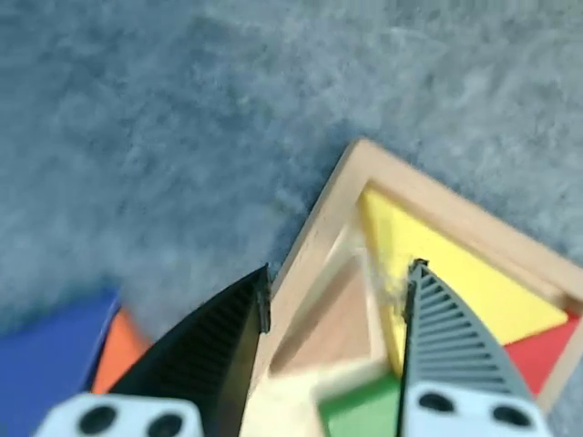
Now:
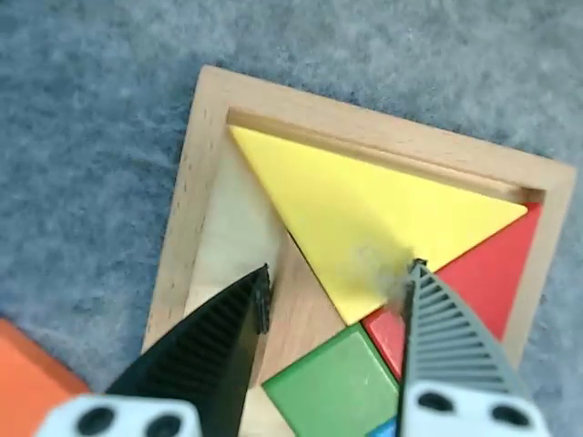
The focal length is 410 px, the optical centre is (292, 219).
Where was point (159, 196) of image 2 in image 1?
[284, 233]
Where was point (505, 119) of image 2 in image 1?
[567, 234]
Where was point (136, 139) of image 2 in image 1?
[280, 181]
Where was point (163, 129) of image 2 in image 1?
[305, 177]
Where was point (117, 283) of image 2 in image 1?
hidden
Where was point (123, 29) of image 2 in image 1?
[298, 87]
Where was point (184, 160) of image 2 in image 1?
[322, 211]
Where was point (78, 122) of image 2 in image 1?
[238, 155]
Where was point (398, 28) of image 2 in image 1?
[509, 141]
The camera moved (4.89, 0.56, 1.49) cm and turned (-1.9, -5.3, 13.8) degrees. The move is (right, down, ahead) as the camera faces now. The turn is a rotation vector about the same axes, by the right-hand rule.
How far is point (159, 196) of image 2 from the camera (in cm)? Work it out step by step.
Match in image 1: (284, 233)
Lens distortion: small
Corrected for the turn = (284, 233) rotated by (1.9, 5.3, -13.8) degrees = (324, 216)
Shift in x = 324 - 159 = 165 px
Pixels from centre = 324 - 292 = 32 px
Depth = (focal length * move right - pixels from centre * move ahead) / shift = (410 * 4.89 - 32 * 1.49) / 165 = (2004.9 - 47.68) / 165 = 1957.22 / 165 = 11.9 cm
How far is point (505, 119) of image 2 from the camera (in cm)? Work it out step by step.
Match in image 1: (567, 234)
Lens distortion: small
Corrected for the turn = (567, 234) rotated by (1.9, 5.3, -13.8) degrees = (620, 146)
Shift in x = 620 - 505 = 115 px
Pixels from centre = 620 - 292 = 328 px
Depth = (focal length * move right - pixels from centre * move ahead) / shift = (410 * 4.89 - 328 * 1.49) / 115 = (2004.9 - 488.72) / 115 = 1516.18 / 115 = 13.2 cm
